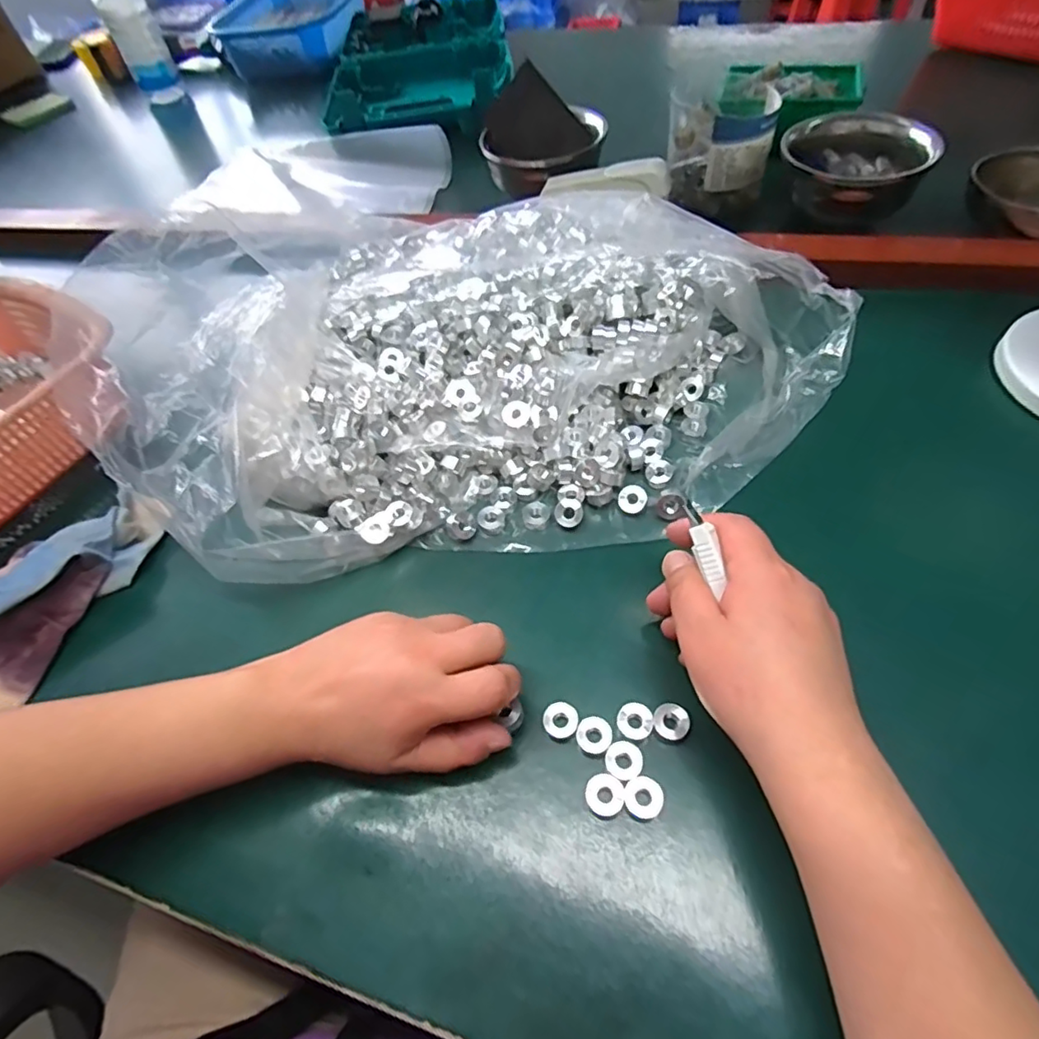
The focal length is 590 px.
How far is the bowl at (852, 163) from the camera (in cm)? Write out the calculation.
Opposite edges: (779, 150), (945, 150)
True size ≈ 14.9 cm
Size in the image = 945 - 779 = 166 px
Distance from the camera = focal length · true size / size in the image = 590 · 14.9 / 166 = 53.0 cm
